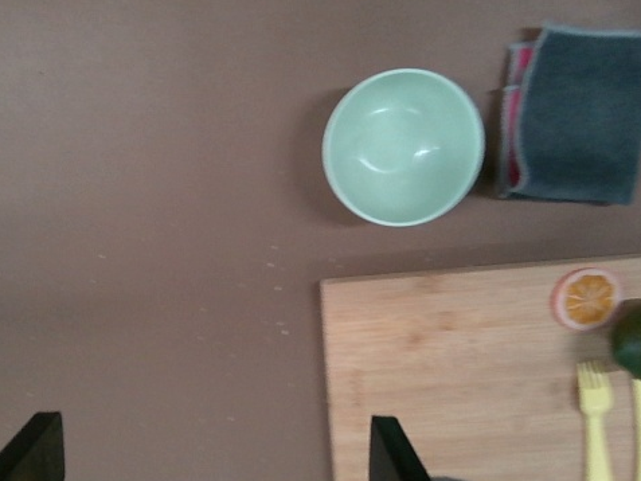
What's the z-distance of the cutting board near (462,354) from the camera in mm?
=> 482
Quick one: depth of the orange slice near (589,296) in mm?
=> 458
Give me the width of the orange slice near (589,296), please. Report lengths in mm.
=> 61
